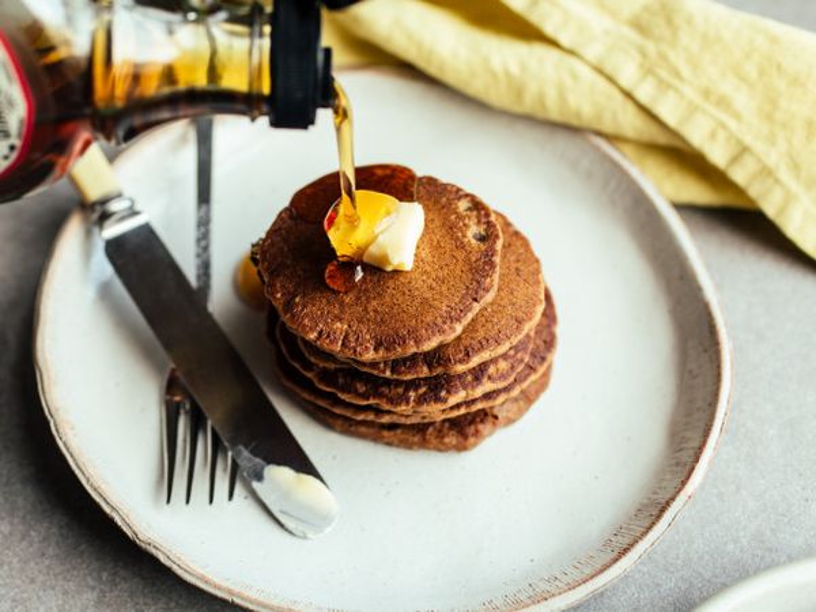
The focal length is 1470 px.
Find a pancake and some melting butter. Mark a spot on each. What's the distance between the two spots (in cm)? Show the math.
Pancake: at (457, 410), depth: about 51.0 cm
Melting butter: at (377, 230), depth: about 49.1 cm
Difference across the image: about 6.7 cm
Depth difference = 51.0 - 49.1 = 1.9 cm
Straight-line distance = sqrt(difference across the image^2 + depth difference^2) = sqrt(6.7^2 + 1.9^2) = 7.0 cm
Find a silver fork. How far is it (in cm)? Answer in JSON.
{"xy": [173, 381], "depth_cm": 53.3}
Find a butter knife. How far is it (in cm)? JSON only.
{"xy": [206, 357], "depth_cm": 53.4}
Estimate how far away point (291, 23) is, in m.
0.43
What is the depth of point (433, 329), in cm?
48.4
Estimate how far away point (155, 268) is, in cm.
55.1
